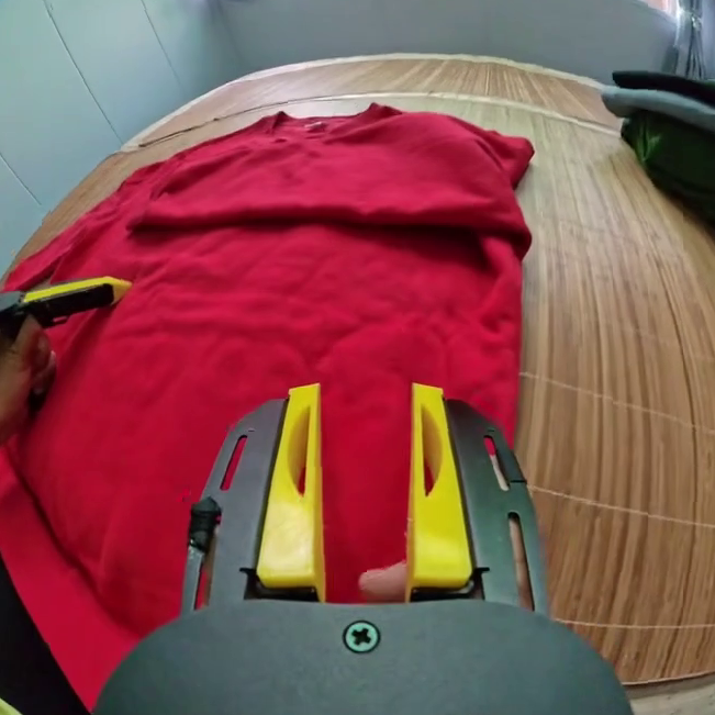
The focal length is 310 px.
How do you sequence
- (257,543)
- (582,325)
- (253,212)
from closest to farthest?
(257,543)
(582,325)
(253,212)

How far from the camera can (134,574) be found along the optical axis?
12.3 cm

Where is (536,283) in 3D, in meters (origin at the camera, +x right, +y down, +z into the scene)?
(0.132, -0.059, 0.204)

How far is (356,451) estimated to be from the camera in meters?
0.151

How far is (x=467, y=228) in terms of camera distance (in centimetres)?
22.2

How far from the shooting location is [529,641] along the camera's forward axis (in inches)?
1.28

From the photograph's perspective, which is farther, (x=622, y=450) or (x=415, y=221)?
(x=415, y=221)

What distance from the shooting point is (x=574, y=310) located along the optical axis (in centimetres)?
18.7

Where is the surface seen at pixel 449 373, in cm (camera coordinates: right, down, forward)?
(5.2, 0.8, 16.8)

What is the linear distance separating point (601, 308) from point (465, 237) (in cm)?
11.7

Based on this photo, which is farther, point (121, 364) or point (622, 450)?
point (121, 364)

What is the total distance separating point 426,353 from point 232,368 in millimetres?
121

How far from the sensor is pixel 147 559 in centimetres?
12.7

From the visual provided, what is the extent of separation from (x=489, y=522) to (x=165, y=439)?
0.186m

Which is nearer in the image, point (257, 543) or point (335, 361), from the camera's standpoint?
point (257, 543)

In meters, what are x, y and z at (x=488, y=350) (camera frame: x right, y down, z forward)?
(0.076, -0.006, 0.170)

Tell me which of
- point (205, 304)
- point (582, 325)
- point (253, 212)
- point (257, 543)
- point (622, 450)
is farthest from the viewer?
point (253, 212)

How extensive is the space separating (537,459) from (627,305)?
0.154 metres

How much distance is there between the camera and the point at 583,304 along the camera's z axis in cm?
18.8

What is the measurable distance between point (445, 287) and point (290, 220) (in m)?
0.156

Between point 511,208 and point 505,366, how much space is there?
133 millimetres

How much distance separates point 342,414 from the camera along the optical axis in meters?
0.163

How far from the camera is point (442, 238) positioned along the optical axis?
22.6 centimetres
